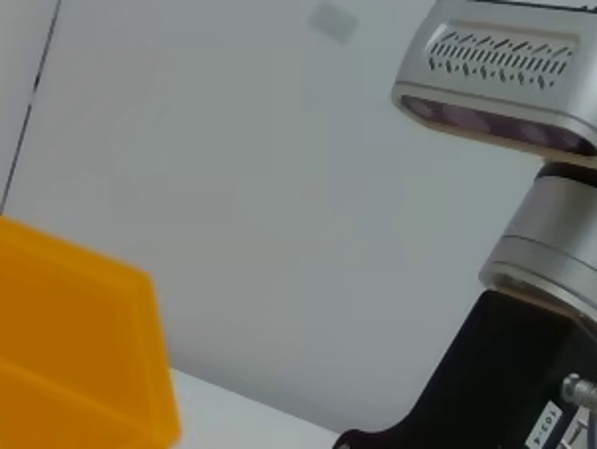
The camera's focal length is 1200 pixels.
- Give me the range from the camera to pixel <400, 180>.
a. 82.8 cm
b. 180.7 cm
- a.
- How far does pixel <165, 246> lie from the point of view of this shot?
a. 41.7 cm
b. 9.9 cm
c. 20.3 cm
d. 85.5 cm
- d.
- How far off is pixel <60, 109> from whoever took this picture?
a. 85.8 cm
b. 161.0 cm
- a.
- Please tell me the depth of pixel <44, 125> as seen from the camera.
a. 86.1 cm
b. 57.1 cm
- a.
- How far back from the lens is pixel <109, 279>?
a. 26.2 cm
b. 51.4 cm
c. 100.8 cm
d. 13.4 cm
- b.
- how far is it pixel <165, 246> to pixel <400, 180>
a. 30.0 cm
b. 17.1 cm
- b.
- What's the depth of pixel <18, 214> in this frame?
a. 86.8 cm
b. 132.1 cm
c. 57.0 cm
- a.
